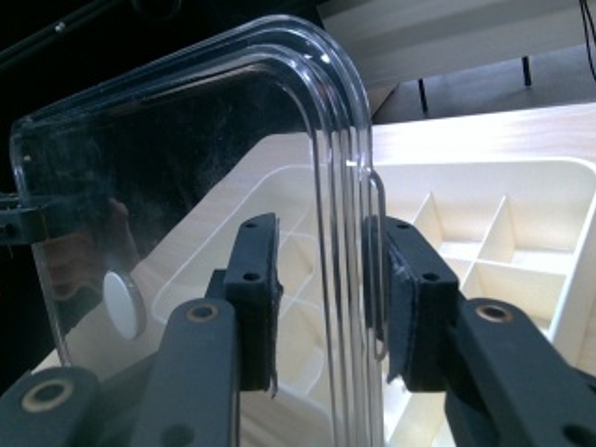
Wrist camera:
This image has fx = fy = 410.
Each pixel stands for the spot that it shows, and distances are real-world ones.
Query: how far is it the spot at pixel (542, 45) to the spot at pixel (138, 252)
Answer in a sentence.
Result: A string stretched from the spot at pixel (542, 45) to the spot at pixel (138, 252) would measure 60.7 inches.
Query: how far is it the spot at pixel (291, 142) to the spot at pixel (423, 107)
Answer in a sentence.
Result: A string stretched from the spot at pixel (291, 142) to the spot at pixel (423, 107) would measure 77.3 inches.
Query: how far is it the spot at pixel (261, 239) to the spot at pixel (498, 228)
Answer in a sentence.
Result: A string stretched from the spot at pixel (261, 239) to the spot at pixel (498, 228) would measure 9.2 inches.
